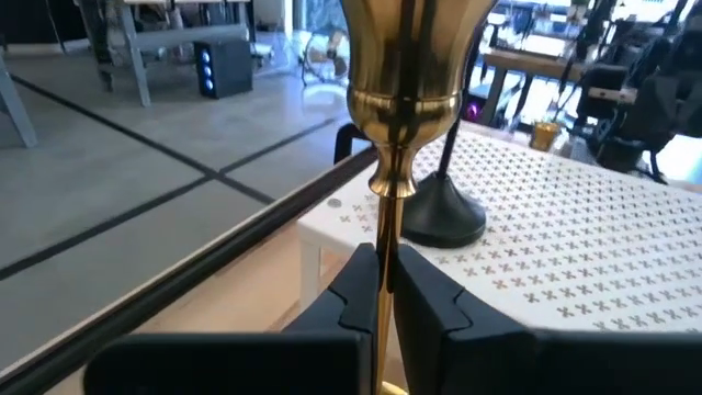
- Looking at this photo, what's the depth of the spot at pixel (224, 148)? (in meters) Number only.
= 2.524
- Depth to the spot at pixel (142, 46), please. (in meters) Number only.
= 2.877
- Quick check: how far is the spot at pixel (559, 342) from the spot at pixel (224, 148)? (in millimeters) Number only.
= 2688
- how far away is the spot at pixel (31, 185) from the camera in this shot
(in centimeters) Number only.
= 194.3
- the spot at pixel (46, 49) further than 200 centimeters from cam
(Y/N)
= Y
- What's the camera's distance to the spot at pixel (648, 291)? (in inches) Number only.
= 8.4
